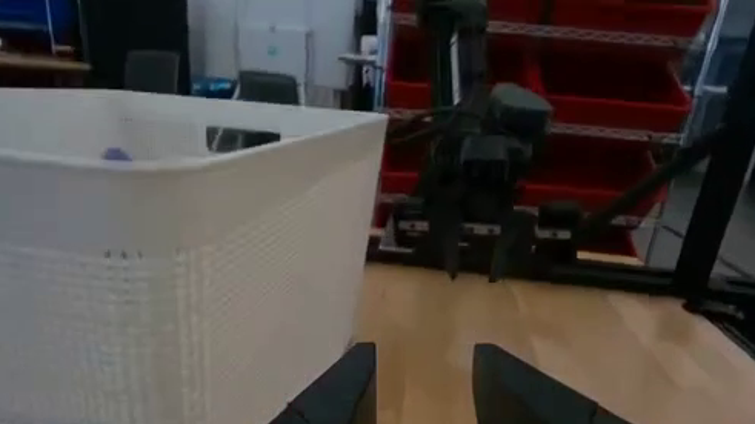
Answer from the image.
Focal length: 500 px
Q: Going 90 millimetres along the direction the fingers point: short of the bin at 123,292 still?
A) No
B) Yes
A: A
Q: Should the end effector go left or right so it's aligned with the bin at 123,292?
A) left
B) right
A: A
